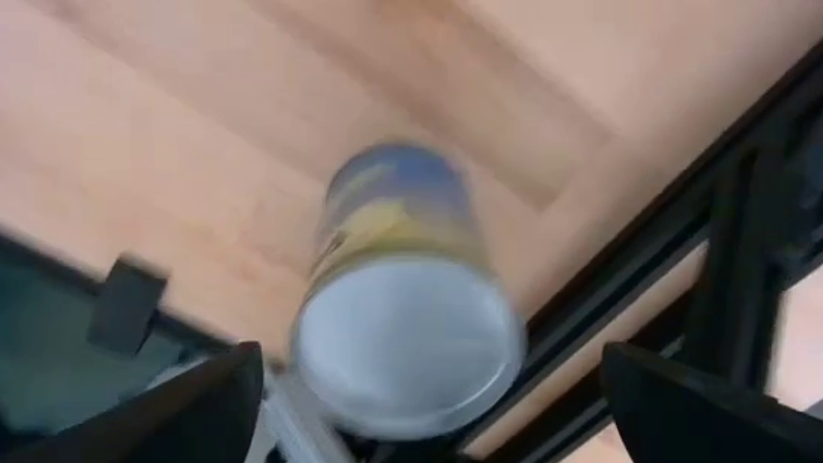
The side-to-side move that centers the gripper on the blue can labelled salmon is 0.9 centimetres to the left.
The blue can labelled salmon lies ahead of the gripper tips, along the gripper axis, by 4.5 centimetres.
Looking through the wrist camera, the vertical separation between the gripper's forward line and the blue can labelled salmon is 2.3 centimetres up.
